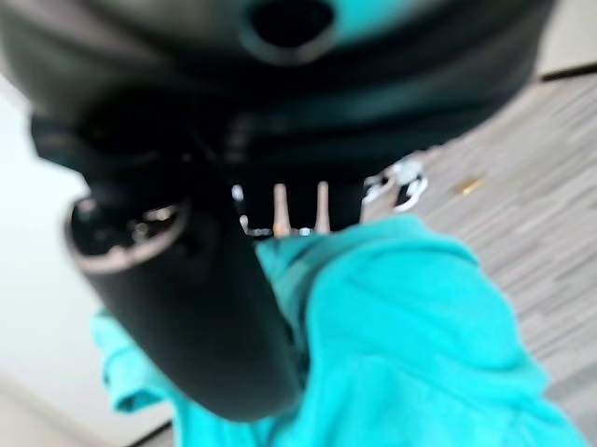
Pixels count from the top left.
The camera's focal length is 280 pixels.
**Question:** What's the distance to the spot at pixel (x=44, y=286) from the camera position?
**Answer:** About 1.156 metres.

**Question:** Looking at this photo, is the spot at pixel (x=389, y=282) or the spot at pixel (x=412, y=26) farther from where the picture was taken?
**Answer:** The spot at pixel (x=389, y=282).

**Question:** Using depth, how far is the spot at pixel (x=389, y=282) from the spot at pixel (x=85, y=17)?
**Answer:** About 0.100 metres.

**Question:** The spot at pixel (x=120, y=351) — depth?
**Answer:** About 0.109 metres.

